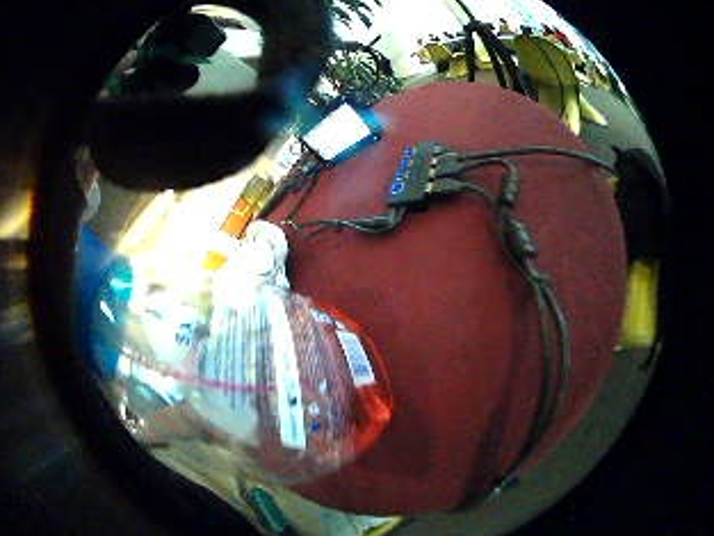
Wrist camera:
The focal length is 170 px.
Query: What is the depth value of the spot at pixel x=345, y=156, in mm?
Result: Somewhere near 270 mm.
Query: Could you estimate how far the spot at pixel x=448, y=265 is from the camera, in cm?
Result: It's roughly 10.5 cm from the lens.
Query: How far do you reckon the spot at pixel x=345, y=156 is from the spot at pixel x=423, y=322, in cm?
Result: About 29.4 cm, straight-line.
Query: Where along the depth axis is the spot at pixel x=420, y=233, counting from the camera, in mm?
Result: About 127 mm from the camera.
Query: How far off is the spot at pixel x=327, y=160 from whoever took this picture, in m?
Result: I'd estimate 0.281 m.
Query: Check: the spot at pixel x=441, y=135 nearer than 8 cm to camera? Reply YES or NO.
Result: NO
